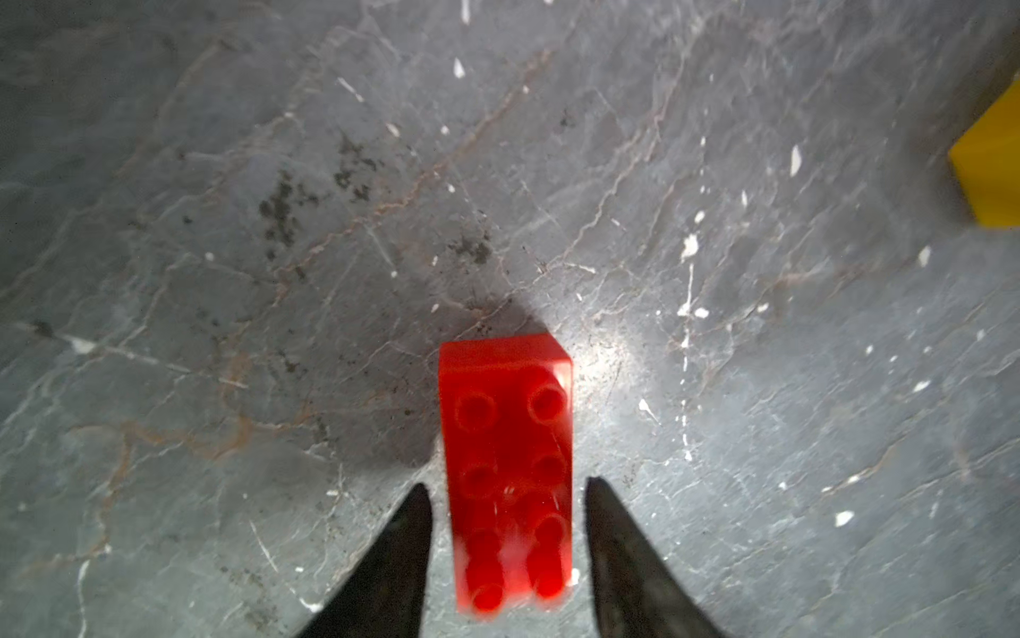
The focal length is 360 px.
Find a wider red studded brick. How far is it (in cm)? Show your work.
Position in the image: (504, 559)
Opposite edges: (447, 481), (571, 471)
Span in pixels = sqrt((571 - 447)^2 + (481 - 471)^2) = 124 px
Real span ≈ 2.8 cm
Depth = focal length * real span / span in pixels = 360 * 2.8 / 124 = 8.1 cm
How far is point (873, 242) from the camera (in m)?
0.11
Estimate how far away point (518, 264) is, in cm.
9.4
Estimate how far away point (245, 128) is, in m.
0.08
